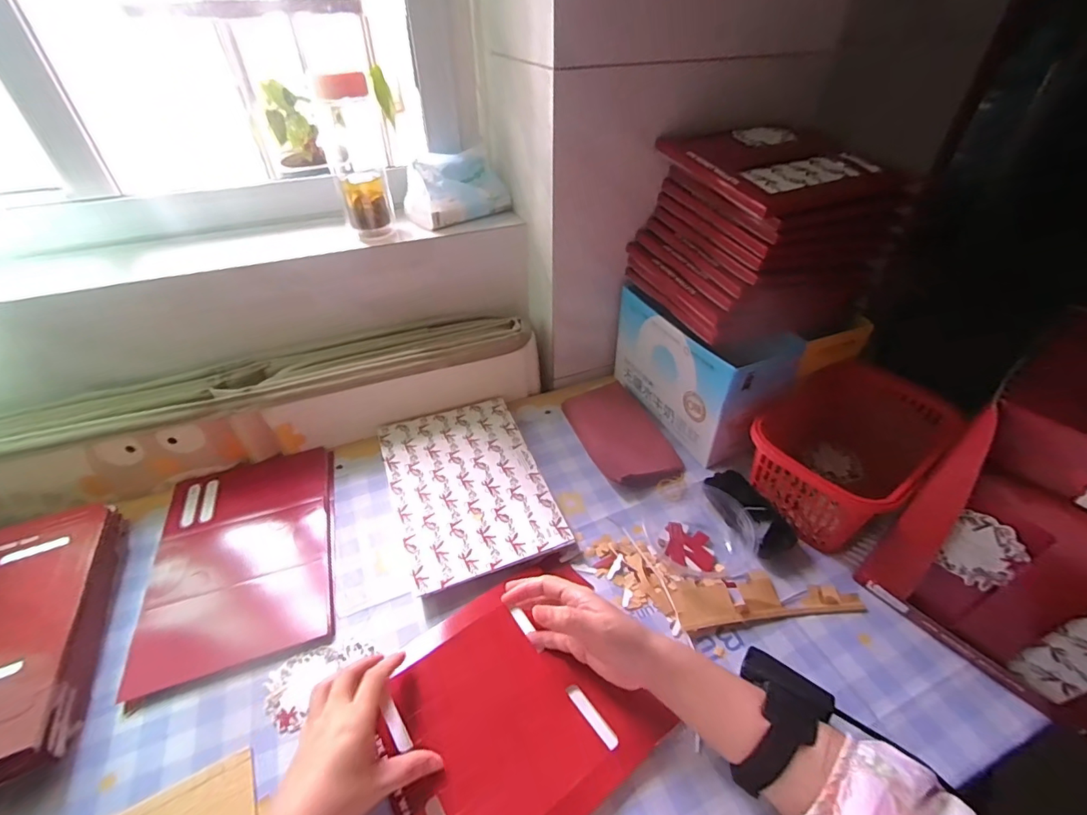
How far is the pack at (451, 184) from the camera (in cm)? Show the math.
Endpoints: (403, 199), (511, 199)
True span ≈ 15.0 cm
Apparent span = 511 − 403 = 108 px
Focal length ≈ 480 px
Depth = focal length × true span ÷ apparent span = 480 × 15.0 ÷ 108 = 66.7 cm
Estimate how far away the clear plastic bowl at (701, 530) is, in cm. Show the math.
Endpoints: (688, 485), (751, 571)
True span ≈ 12.0 cm
Apparent span = √((751 − 688)² + (571 − 485)²) = 107 px
Depth = focal length × true span ÷ apparent span = 480 × 12.0 ÷ 107 = 53.8 cm
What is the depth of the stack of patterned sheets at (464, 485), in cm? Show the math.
Endpoints: (443, 411), (497, 571)
True span ≈ 20.9 cm
Apparent span = √((497 − 443)² + (571 − 411)²) = 169 px
Depth = focal length × true span ÷ apparent span = 480 × 20.9 ÷ 169 = 59.4 cm
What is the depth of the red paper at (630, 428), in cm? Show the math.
Endpoints: (584, 392), (654, 484)
True span ≈ 16.1 cm
Apparent span = √((654 − 584)² + (484 − 392)²) = 116 px
Depth = focal length × true span ÷ apparent span = 480 × 16.1 ÷ 116 = 66.6 cm
